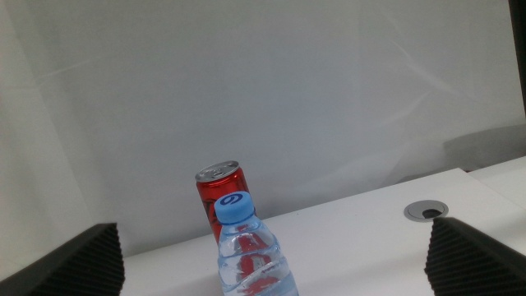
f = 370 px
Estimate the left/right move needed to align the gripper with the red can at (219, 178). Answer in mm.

left 54 mm

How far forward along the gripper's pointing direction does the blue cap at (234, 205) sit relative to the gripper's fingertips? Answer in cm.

16.1 cm

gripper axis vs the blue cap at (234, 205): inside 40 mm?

no

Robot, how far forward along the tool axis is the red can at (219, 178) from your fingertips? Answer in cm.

28.1 cm

